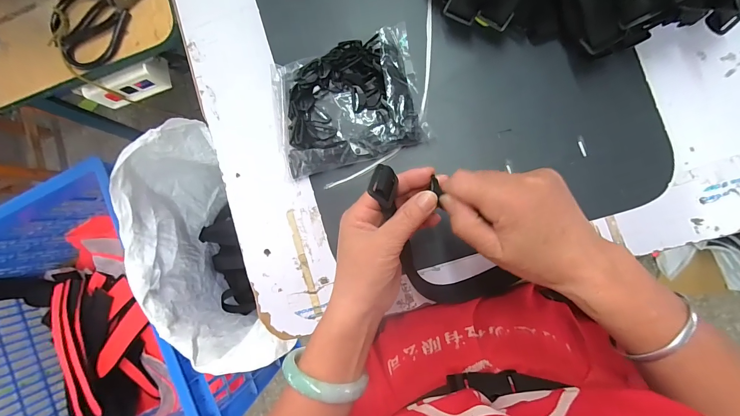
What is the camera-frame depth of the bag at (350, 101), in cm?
38.7
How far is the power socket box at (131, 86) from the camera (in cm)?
49.1
